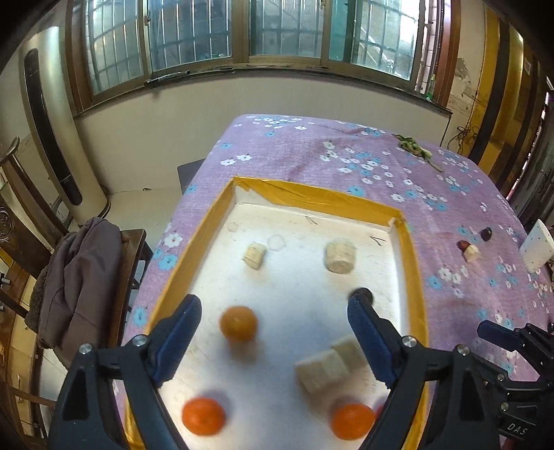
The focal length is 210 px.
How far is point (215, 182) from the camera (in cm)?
32.0
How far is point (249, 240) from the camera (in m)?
0.25
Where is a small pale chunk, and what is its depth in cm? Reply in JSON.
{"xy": [255, 254], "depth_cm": 21.0}
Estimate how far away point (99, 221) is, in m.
0.56
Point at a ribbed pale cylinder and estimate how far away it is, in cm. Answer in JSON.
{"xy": [340, 256], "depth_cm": 20.7}
